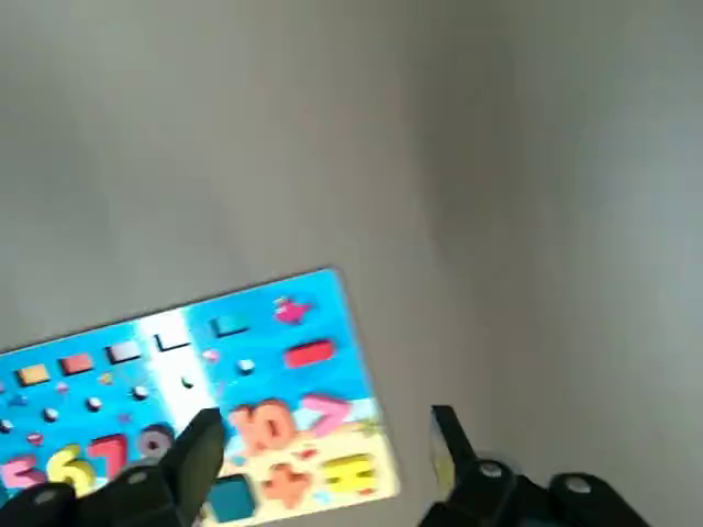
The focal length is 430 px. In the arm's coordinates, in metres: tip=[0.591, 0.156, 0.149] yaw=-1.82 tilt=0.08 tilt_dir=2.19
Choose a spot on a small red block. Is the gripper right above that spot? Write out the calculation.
Small red block: at (315, 351)
Spot straight below the gripper: (352, 306)
Gap right in the image ~ -0.027 m
Gap up in the image ~ -0.033 m
Image right, in the arm's axes = (cos(yaw), sin(yaw)) = (cos(-1.82), sin(-1.82)) = (-0.247, -0.969)
Image up, in the arm's axes = (-sin(yaw), cos(yaw)) = (0.969, -0.247)
Move = gap right * image right + gap up * image up = -0.027 * (-0.247, -0.969) + (-0.033) * (0.969, -0.247) = (-0.025, 0.034) m
Goal = tip + move = (0.591, 0.156) + (-0.025, 0.034) = (0.566, 0.190) m
Distance to move = sqrt((-0.025)**2 + 0.034**2) = 0.042 m
Lined up (within 0.02 m)? 0.042 >= 0.02, so no
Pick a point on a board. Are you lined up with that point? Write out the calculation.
Board: at (96, 401)
Spot straight below the gripper: (352, 306)
Gap right in the image ~ -0.195 m
Gap up in the image ~ -0.073 m
Image right, in the arm's axes = (cos(yaw), sin(yaw)) = (cos(-1.82), sin(-1.82)) = (-0.247, -0.969)
Image up, in the arm's axes = (-sin(yaw), cos(yaw)) = (0.969, -0.247)
Move = gap right * image right + gap up * image up = -0.195 * (-0.247, -0.969) + (-0.073) * (0.969, -0.247) = (-0.023, 0.207) m
Goal = tip + move = (0.591, 0.156) + (-0.023, 0.207) = (0.568, 0.363) m
Distance to move = sqrt((-0.023)**2 + 0.207**2) = 0.208 m
Lined up (within 0.02 m)? 0.208 >= 0.02, so no
